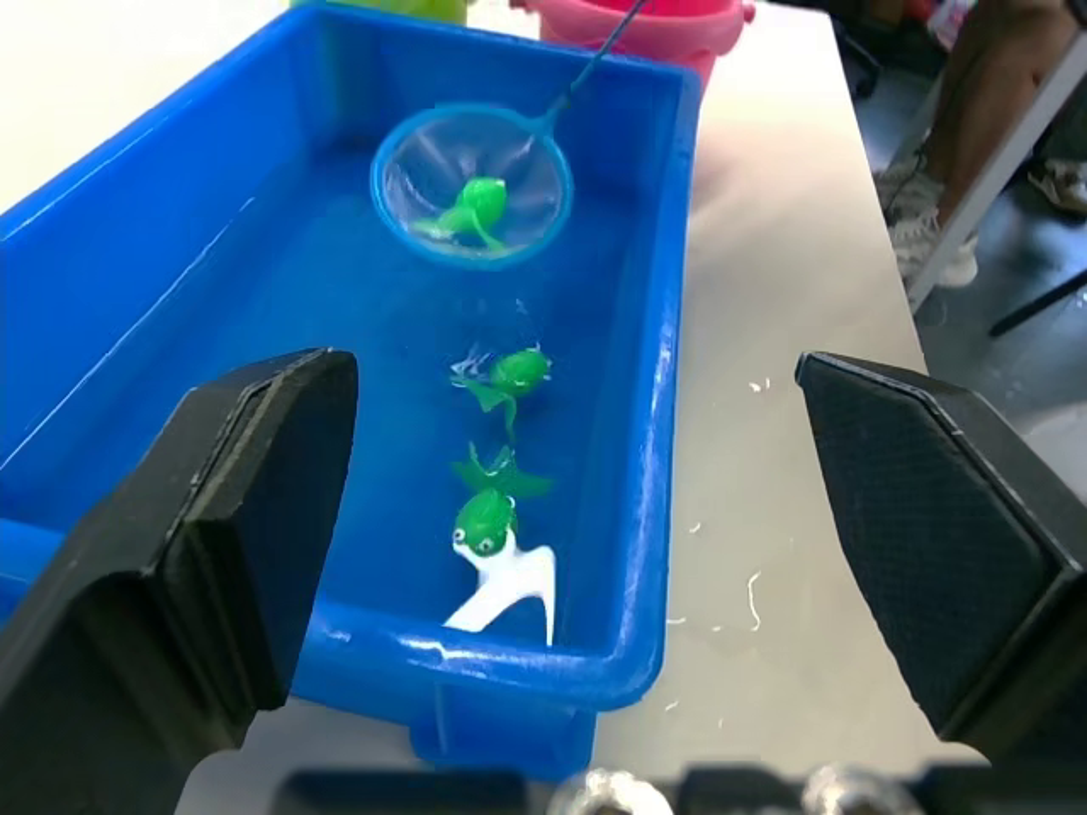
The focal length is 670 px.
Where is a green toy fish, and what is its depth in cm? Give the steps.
Position in the image: (484, 533)
Edges: (464, 556), (513, 499)
Span in the image = √((513 - 464)² + (556 - 499)²) = 75 px
True span ≈ 2.3 cm
Depth = focal length · true span / span in the image = 670 · 2.3 / 75 = 20.5 cm
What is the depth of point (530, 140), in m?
0.249
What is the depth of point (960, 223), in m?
1.198
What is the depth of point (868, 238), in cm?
38.0
